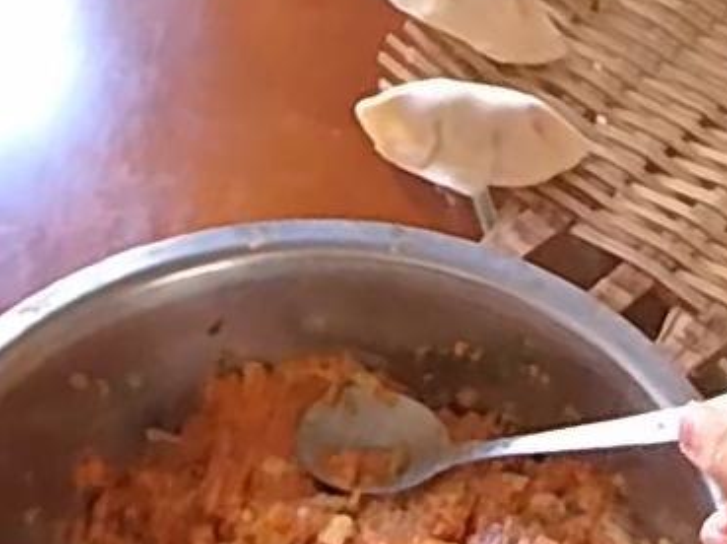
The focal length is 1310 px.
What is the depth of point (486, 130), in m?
0.433
